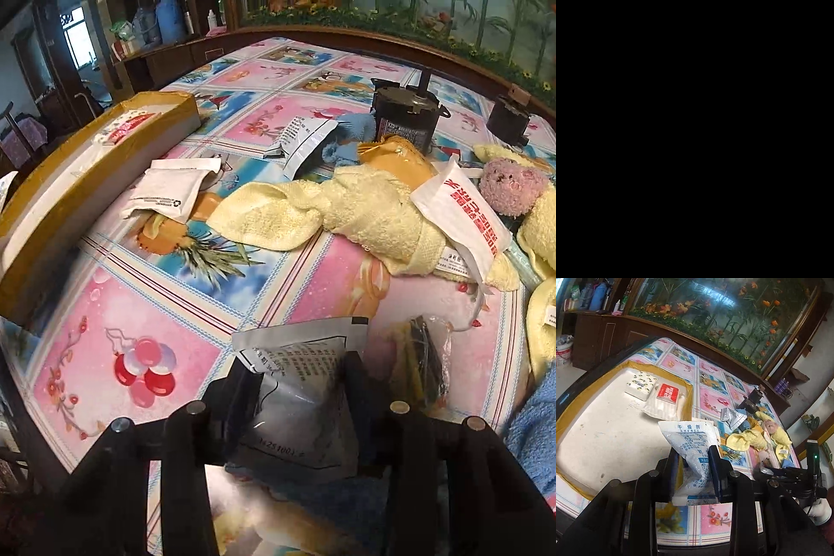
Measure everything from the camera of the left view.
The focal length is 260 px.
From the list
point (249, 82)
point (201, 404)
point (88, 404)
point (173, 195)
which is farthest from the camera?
point (249, 82)

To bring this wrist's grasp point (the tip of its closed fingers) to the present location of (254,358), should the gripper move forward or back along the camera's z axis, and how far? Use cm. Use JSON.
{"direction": "back", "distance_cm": 2.5}

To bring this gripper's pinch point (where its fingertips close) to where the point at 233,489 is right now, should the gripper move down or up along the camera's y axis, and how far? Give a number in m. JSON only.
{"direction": "down", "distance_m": 0.060}

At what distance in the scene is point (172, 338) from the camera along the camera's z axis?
0.458 ft

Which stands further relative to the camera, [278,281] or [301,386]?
[278,281]

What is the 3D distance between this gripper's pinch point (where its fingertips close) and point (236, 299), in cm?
5.1

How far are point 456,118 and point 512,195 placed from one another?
0.759 ft

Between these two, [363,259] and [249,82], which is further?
[249,82]

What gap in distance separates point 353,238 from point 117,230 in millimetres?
182

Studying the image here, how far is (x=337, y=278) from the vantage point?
149 millimetres

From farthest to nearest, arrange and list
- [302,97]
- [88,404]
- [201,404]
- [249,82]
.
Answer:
[249,82]
[302,97]
[88,404]
[201,404]

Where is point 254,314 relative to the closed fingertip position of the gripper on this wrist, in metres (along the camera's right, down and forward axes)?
(-0.023, -0.022, 0.015)

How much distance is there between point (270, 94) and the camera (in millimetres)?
287

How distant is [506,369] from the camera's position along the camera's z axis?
0.355ft

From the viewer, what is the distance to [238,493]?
96 mm

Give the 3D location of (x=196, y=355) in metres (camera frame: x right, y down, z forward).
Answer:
(-0.045, 0.041, 0.134)

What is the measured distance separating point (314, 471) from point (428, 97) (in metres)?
0.270

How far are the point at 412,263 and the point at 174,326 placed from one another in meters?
0.138

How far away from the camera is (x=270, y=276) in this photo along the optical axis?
0.153 metres

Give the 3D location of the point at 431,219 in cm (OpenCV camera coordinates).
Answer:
(8.1, -3.2, 12.0)

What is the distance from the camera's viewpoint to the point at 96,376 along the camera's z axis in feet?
0.429

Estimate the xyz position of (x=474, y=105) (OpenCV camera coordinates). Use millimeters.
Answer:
(330, -308, 286)

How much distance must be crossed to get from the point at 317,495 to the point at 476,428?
8.1 centimetres

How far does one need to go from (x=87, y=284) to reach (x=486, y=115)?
0.566m

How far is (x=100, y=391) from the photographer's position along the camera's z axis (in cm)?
12.5

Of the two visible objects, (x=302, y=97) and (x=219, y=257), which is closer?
(x=219, y=257)

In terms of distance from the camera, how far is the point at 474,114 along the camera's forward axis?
0.265m
